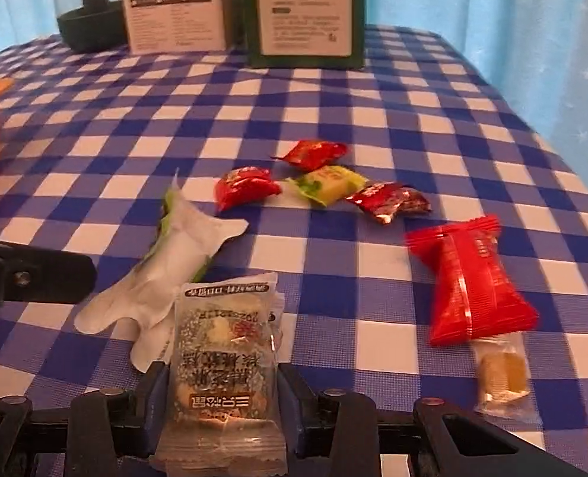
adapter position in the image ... Not visible
the spot at pixel (118, 45) observed depth ... 56.4 cm
pixel of the small brown sweet ... (501, 372)
